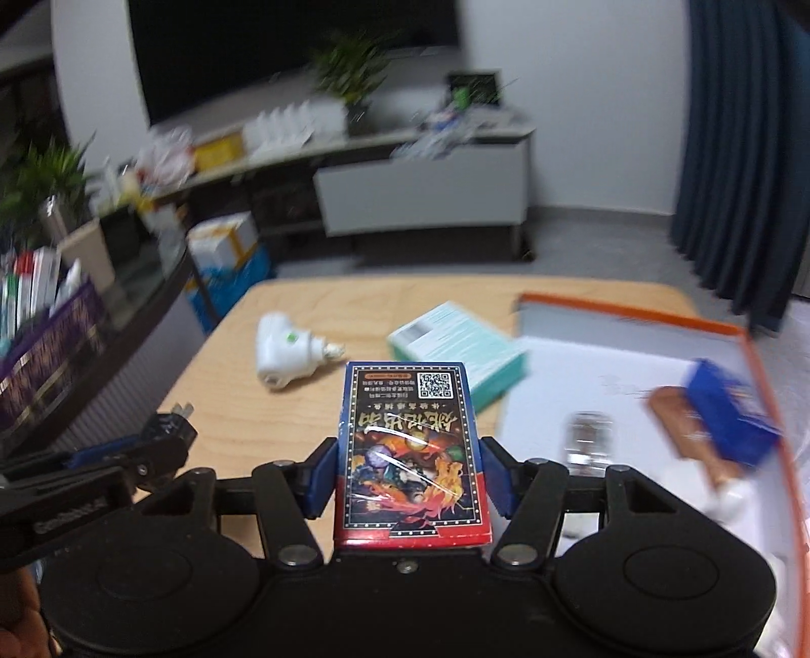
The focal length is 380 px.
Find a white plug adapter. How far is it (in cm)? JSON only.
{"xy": [283, 350], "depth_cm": 31.0}
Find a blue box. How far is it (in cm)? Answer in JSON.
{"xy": [728, 420], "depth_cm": 18.7}
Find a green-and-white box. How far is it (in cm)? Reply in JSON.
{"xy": [456, 350], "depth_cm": 30.6}
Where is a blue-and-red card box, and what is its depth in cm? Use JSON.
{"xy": [410, 445], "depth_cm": 11.6}
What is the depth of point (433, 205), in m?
1.053
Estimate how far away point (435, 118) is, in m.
1.051
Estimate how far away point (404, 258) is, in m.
1.337
